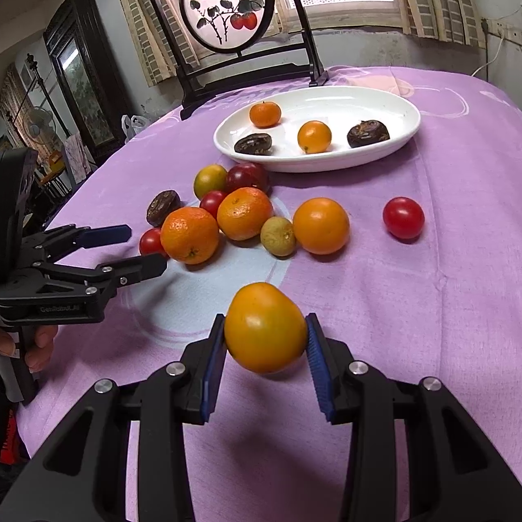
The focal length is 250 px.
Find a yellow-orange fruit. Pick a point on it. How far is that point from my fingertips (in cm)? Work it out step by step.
Where the fingertips would meet: at (270, 327), depth ≈ 12.9 cm
Yellow-orange fruit: at (265, 328), depth ≈ 9.8 cm
Ahead = object depth − fingertip depth = 9.8 − 12.9 = -3.1 cm
Right of the fingertips ≈ -0.2 cm
Down from the fingertips ≈ -0.8 cm
Distance = √(ahead² + right² + down²) = √((-3.1)² + (-0.2)² + (-0.8)²) = 3.2 cm
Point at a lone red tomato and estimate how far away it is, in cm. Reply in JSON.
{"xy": [403, 217], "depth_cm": 14.6}
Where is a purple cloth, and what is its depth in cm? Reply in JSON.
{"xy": [476, 277], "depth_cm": 11.8}
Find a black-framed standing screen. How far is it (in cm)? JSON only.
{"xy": [239, 52], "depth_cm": 43.3}
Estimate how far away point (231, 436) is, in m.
0.106
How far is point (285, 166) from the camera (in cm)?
20.6
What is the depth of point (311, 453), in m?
0.091
